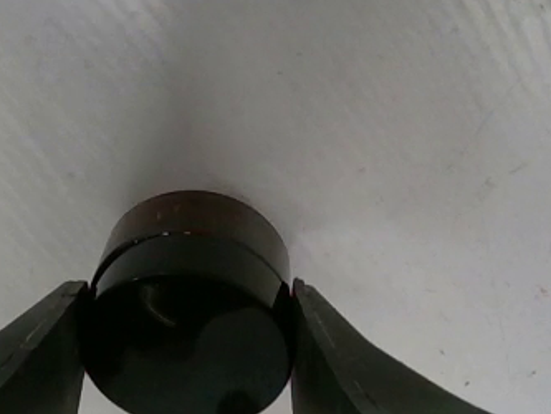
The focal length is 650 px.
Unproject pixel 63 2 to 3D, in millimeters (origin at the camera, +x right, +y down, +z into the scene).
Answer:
(-47, -45, 139)

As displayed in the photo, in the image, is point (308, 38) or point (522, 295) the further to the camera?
point (522, 295)

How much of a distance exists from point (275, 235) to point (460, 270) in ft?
0.16

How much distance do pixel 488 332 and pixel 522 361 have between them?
0.56 inches

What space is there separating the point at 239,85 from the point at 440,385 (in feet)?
0.34

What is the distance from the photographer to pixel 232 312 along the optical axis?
0.424 feet

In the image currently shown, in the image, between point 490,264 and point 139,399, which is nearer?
point 139,399

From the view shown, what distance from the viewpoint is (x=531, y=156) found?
5.96 inches

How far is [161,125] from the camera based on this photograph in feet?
0.50

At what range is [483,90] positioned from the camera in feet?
0.47

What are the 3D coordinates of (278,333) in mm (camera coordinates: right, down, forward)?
(0, 26, 132)

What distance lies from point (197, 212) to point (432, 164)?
0.182 feet

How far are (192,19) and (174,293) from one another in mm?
59

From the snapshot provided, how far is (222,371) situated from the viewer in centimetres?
13.6

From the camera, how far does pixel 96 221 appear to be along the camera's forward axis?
0.551 ft

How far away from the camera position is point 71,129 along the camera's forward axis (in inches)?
6.10

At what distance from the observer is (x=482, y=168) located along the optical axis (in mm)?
154

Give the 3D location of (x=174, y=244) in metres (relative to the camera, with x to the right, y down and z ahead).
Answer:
(-0.021, 0.008, 0.133)

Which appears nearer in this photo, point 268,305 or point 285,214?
point 268,305

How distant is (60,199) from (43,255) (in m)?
0.02

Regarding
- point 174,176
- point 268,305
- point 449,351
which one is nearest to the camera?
point 268,305

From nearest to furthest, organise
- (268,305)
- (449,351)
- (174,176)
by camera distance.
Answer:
(268,305), (174,176), (449,351)

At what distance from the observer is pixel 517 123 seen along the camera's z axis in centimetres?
14.8
